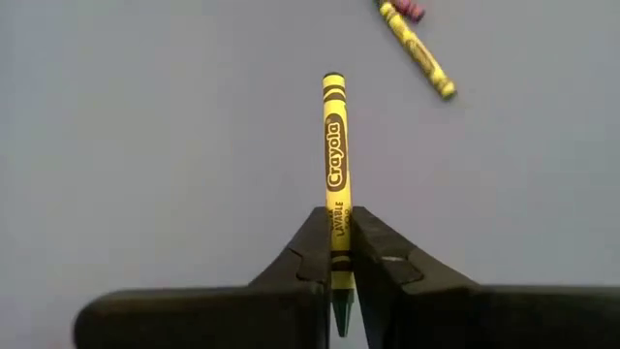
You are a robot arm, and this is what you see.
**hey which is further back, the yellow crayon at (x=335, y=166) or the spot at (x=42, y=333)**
spot at (x=42, y=333)

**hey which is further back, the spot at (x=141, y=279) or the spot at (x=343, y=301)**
spot at (x=141, y=279)

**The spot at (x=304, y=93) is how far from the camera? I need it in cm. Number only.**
21.1

